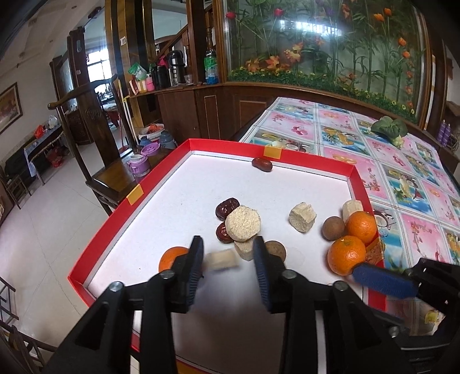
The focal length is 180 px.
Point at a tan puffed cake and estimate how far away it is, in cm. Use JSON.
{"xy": [243, 221], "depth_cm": 13.8}
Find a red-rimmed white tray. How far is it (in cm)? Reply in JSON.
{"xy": [227, 321], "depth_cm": 10.8}
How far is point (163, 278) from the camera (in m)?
0.074
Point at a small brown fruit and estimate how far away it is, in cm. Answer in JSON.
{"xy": [333, 229], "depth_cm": 13.9}
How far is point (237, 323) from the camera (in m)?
0.106
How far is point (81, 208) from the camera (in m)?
1.291
